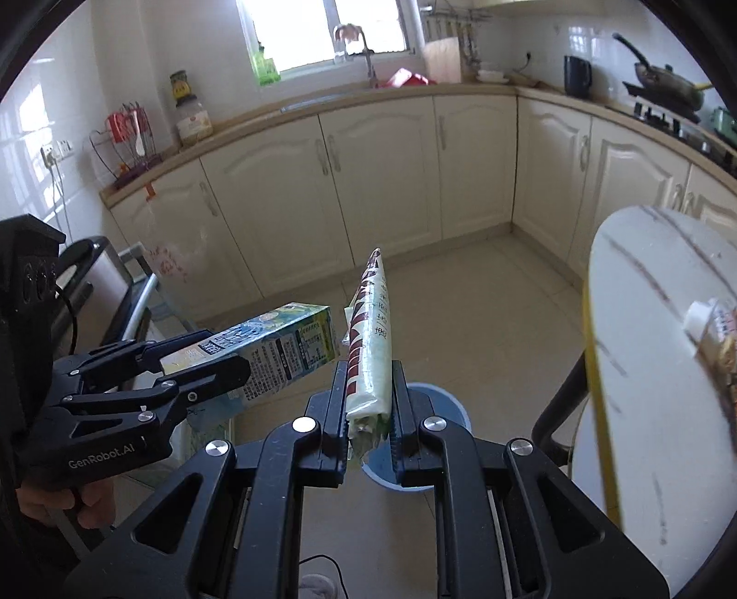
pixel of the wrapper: <369, 341>
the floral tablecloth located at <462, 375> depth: no floral tablecloth in view
